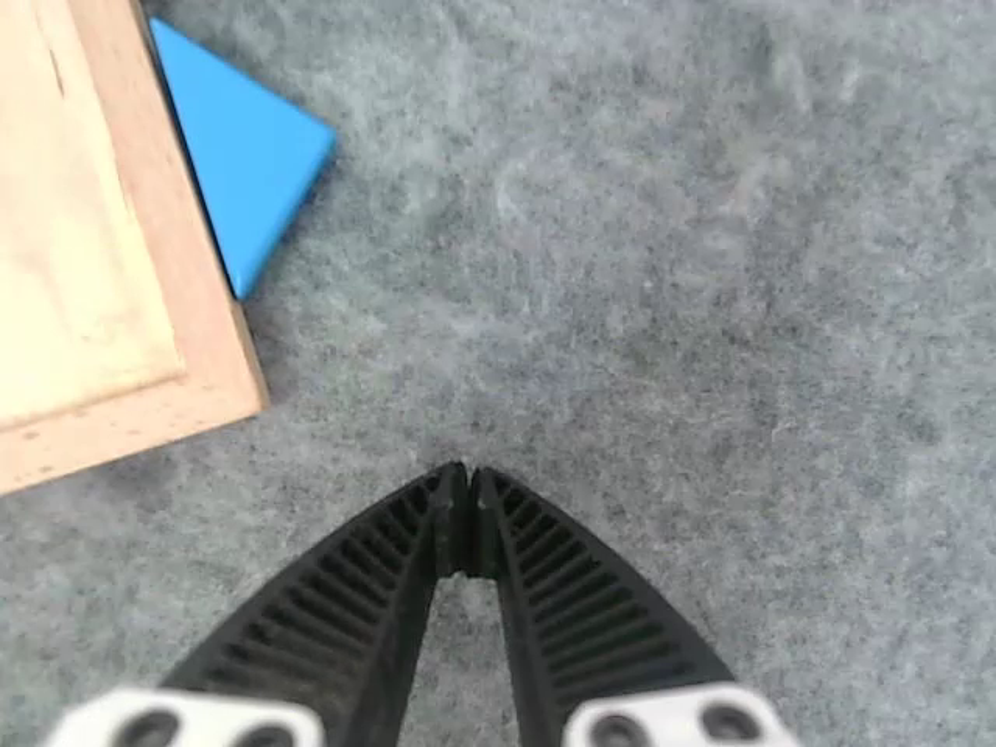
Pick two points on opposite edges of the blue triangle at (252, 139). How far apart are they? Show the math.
True span ~ 2.3 cm
Opposite edges: (191, 159), (317, 120)
Span in pixels = sqrt((317 - 191)**2 + (159 - 120)**2) = 132 px
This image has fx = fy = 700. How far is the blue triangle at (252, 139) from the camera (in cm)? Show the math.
Depth = focal length * true span / span in pixels = 700 * 2.3 / 132 = 12.2 cm
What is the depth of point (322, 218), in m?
0.13
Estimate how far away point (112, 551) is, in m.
0.13
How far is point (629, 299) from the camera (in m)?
0.14
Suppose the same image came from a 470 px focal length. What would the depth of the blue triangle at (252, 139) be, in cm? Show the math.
Depth = focal length * true span / span in pixels = 470 * 2.3 / 132 = 8.2 cm
